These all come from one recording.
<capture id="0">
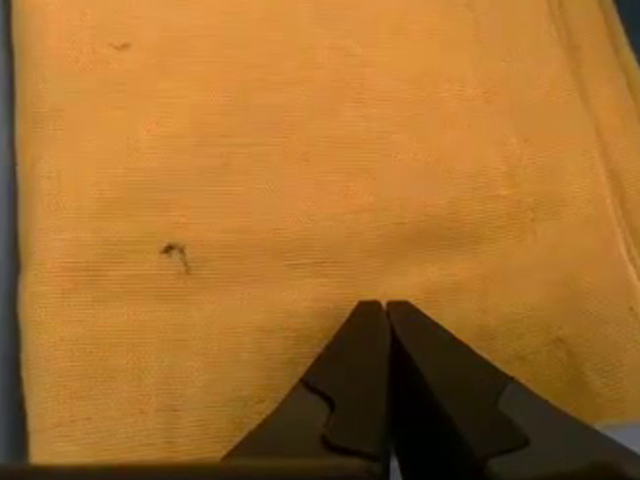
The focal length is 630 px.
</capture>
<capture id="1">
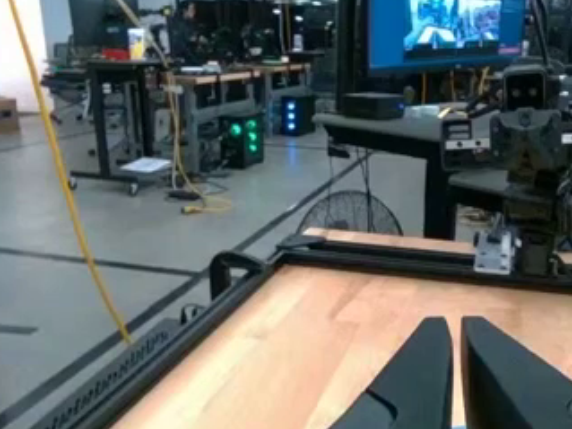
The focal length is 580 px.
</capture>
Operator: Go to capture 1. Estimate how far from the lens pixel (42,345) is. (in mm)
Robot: 2457
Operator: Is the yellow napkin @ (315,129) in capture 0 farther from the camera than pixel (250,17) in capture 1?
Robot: nope
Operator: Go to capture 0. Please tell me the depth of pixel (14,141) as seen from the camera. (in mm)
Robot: 113
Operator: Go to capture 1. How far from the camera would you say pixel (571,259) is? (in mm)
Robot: 826
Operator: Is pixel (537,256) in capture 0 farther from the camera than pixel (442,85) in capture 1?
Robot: nope
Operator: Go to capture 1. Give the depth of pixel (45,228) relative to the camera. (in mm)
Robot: 3883
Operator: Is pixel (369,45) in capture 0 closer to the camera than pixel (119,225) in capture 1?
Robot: yep
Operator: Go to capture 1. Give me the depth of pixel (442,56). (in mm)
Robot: 1337
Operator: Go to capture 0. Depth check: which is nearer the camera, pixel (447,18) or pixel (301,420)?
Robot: pixel (301,420)
